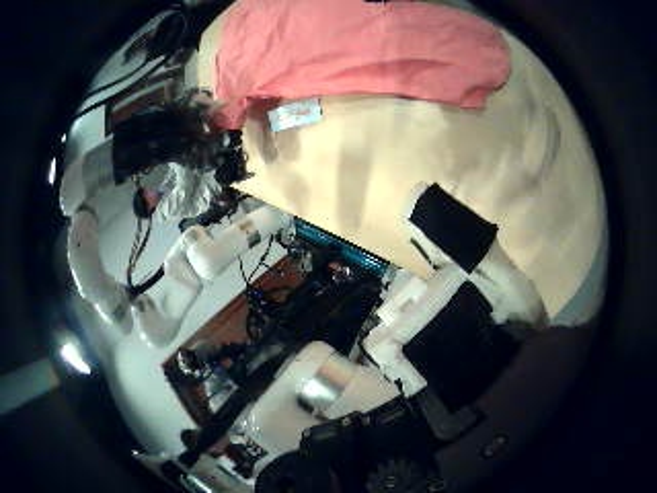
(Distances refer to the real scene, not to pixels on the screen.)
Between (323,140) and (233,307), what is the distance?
1.805 meters

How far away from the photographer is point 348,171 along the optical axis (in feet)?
0.806

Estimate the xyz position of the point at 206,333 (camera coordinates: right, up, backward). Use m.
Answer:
(-1.226, -0.957, -1.211)

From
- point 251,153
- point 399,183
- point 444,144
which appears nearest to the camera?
point 444,144

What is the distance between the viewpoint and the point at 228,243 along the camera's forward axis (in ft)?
1.211

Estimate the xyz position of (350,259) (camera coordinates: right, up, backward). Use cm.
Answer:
(7.8, -5.1, -44.6)

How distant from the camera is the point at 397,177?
0.203m

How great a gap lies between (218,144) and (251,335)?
2.482ft

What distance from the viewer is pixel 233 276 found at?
66.63 inches

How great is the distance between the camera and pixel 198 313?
1.313 meters

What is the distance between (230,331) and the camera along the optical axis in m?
1.305

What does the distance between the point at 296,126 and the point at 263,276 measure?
1.755 meters

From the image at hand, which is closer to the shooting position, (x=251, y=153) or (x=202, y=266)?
(x=202, y=266)

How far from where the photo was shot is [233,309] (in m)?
1.449

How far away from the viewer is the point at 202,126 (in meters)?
0.175

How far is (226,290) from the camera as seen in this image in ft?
5.124

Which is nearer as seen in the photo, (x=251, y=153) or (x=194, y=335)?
(x=251, y=153)

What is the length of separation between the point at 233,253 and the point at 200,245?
0.295ft

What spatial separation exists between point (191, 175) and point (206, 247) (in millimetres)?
1197

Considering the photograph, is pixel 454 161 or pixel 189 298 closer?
pixel 454 161

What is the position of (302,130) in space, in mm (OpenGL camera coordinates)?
(-38, 207, -245)

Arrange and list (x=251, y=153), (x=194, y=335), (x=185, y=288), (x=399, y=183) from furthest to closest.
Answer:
(x=194, y=335)
(x=251, y=153)
(x=185, y=288)
(x=399, y=183)

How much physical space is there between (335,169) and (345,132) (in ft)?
0.219
